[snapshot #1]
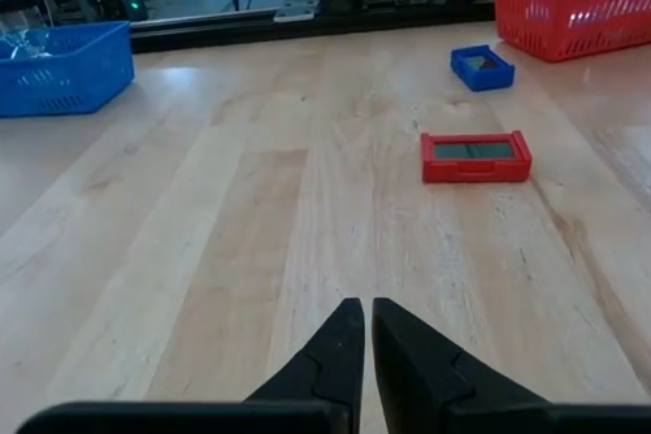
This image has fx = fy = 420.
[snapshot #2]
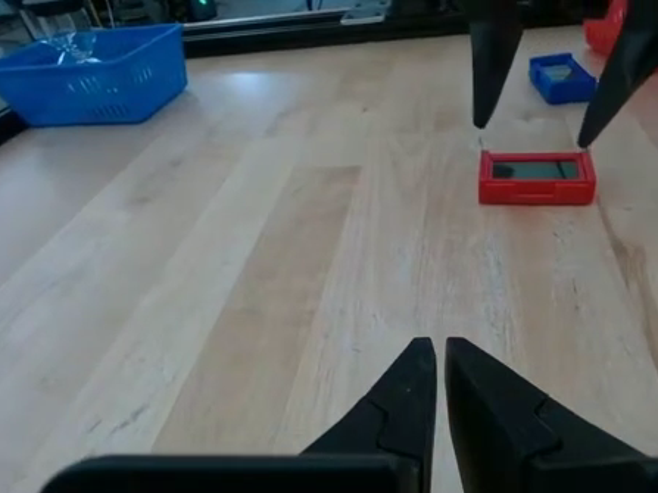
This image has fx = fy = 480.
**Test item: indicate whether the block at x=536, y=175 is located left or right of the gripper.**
Right for the block at x=536, y=175.

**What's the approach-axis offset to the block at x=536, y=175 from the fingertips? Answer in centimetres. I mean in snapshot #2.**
It's 17.2 cm.

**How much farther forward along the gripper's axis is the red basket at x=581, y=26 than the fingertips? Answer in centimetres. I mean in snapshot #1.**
Around 29.4 cm forward.

